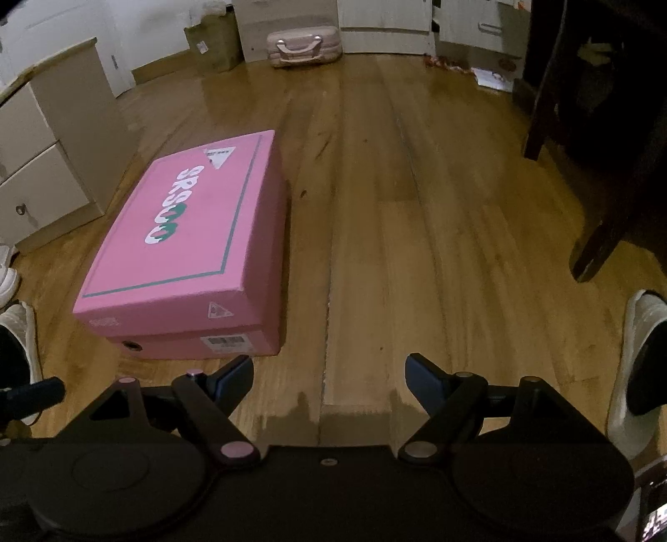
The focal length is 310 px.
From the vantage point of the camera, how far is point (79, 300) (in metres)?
0.247

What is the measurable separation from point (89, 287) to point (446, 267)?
41.8 centimetres

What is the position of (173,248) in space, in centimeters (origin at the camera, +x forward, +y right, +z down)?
(26.3, -14.4, -3.9)

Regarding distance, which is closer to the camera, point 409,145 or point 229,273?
point 229,273

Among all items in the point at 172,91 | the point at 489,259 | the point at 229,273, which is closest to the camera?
the point at 229,273

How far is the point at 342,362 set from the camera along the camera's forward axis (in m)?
0.317

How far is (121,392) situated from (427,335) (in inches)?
11.95

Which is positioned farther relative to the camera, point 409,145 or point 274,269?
point 409,145

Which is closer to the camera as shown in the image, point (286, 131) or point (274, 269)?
point (274, 269)

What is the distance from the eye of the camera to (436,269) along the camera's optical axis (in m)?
0.374

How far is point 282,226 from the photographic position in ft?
1.287

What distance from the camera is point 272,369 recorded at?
1.044 feet

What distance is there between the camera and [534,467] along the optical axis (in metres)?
0.044

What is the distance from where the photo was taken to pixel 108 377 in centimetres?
32.1

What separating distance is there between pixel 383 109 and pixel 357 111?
0.220 feet

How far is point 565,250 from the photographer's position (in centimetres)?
37.5

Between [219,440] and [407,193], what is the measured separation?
0.468m

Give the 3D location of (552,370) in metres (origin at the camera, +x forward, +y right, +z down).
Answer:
(0.280, 0.256, 0.091)

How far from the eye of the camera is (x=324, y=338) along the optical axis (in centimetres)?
33.4

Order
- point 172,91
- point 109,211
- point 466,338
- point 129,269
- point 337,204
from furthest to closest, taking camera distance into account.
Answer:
point 172,91
point 109,211
point 337,204
point 466,338
point 129,269

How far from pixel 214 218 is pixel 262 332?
0.117 meters

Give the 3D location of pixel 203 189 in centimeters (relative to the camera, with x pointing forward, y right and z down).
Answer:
(31.4, -13.9, -11.2)

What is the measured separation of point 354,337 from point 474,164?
16.58 inches
